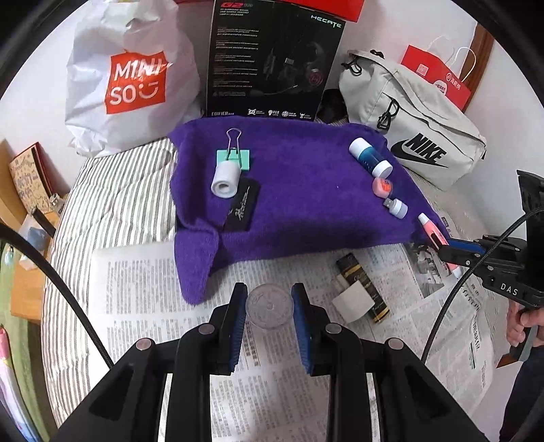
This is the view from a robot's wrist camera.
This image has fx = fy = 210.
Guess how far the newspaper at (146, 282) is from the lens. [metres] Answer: About 0.165 metres
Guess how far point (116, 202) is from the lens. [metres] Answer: About 0.209 metres
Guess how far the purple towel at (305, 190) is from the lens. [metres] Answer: About 0.254 metres
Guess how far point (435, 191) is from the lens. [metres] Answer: About 0.347 metres
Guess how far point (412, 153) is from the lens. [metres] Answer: About 0.318 metres
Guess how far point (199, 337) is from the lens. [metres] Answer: About 0.071 metres
